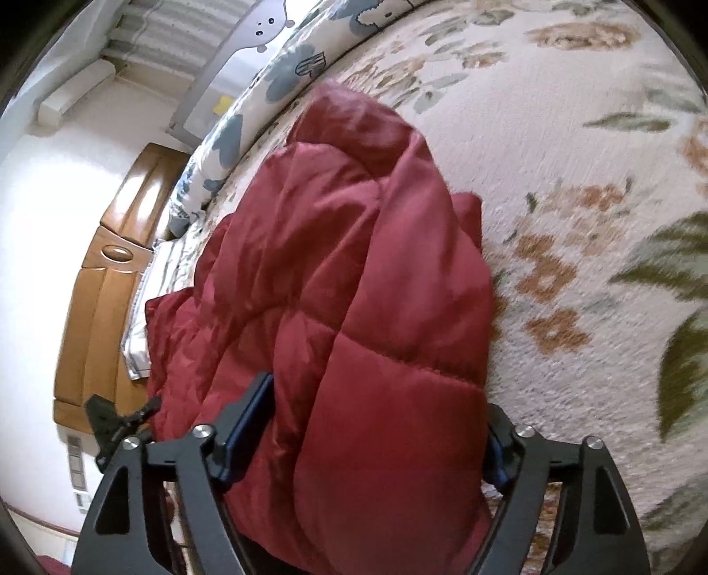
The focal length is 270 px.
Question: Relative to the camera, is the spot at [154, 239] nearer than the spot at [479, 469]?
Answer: Nope

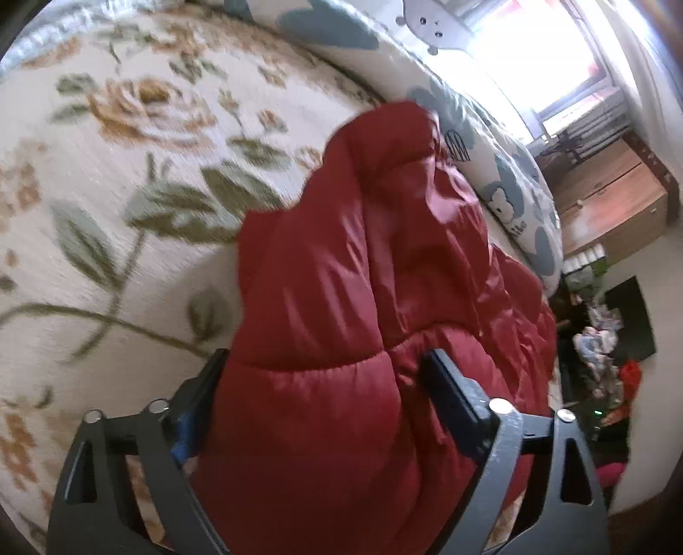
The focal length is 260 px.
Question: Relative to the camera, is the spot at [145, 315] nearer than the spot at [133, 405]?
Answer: Nope

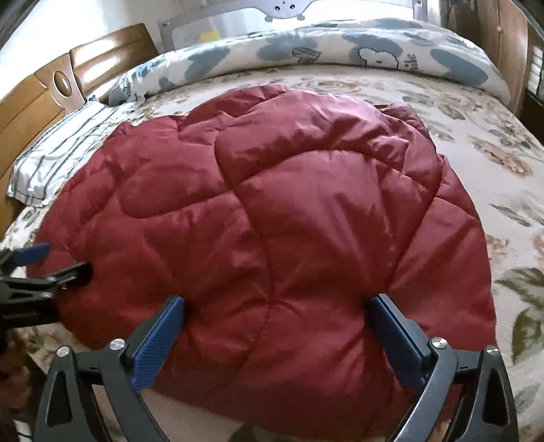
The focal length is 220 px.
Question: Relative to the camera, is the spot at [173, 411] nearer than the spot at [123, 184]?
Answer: Yep

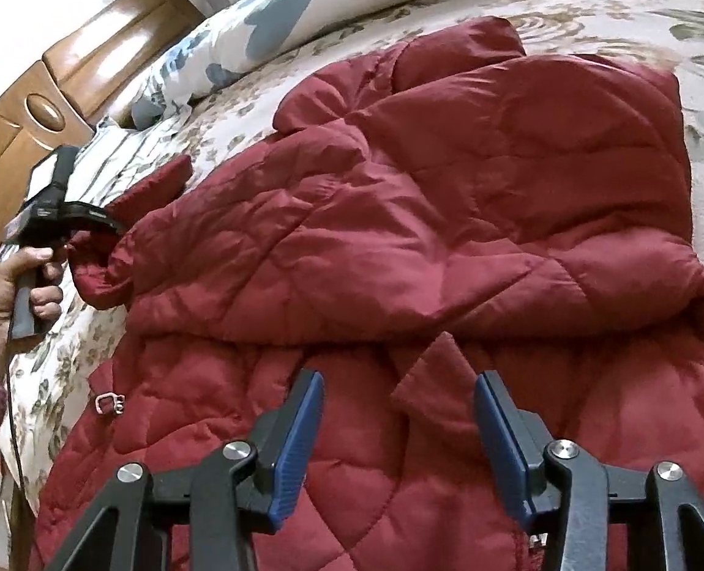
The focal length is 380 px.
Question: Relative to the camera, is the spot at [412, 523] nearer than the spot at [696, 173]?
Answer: Yep

